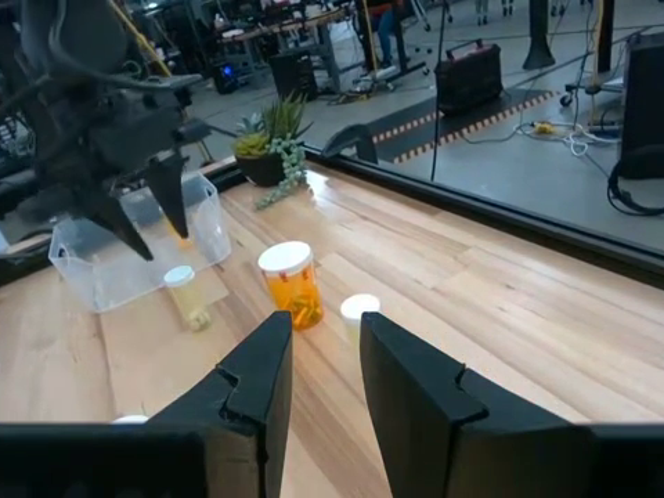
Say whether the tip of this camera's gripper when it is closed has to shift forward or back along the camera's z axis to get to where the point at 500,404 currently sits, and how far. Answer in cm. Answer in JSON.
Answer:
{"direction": "back", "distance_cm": 4.4}

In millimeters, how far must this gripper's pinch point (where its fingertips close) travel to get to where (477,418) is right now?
52

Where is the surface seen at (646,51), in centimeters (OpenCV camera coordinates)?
(122.3, -77.0, 186.7)

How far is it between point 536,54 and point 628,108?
2.209 meters

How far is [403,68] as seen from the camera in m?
4.411

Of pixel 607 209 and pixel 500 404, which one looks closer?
pixel 500 404

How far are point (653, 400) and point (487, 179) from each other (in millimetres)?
2411

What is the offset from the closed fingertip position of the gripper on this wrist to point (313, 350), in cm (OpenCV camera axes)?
(-1.6, 6.5, 26.1)

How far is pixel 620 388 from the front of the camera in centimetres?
28.9

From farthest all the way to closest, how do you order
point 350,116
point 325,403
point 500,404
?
1. point 350,116
2. point 325,403
3. point 500,404

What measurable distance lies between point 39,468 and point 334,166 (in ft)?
2.337

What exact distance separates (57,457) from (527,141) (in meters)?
3.162

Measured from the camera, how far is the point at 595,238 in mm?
397

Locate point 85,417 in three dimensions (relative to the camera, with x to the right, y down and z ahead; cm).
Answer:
(-20.7, 14.1, 35.5)

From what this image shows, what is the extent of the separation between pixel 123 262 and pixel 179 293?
9.4 centimetres

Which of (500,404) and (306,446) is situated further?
(306,446)

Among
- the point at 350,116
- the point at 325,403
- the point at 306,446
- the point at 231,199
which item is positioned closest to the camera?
the point at 306,446

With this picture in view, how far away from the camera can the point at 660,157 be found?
6.535ft

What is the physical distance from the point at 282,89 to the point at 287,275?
449.3 cm

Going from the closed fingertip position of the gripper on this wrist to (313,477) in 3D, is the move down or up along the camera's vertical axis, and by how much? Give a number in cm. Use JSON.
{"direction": "down", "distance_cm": 12.1}

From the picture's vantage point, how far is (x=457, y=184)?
2570 millimetres

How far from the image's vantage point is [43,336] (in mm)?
475

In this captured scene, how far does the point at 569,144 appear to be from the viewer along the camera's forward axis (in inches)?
106.13

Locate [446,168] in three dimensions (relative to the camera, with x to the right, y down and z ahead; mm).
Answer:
(688, -494, 2814)

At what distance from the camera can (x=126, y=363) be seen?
0.405m

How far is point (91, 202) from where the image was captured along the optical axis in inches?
14.16
